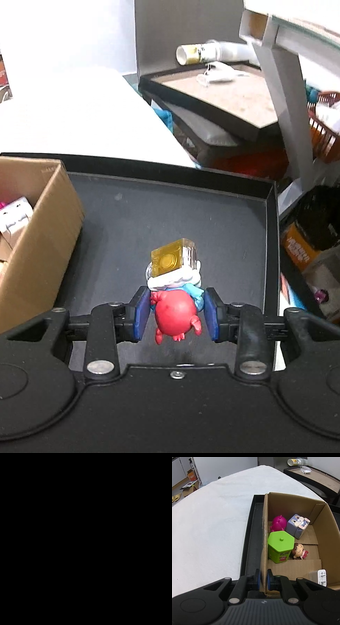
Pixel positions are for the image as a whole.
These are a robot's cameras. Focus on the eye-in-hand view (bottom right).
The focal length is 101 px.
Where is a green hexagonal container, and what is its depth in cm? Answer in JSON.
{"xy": [280, 546], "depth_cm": 18.6}
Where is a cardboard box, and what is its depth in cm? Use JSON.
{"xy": [331, 532], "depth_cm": 18.4}
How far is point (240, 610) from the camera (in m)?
0.05
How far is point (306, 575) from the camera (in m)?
0.21
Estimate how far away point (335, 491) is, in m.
0.43
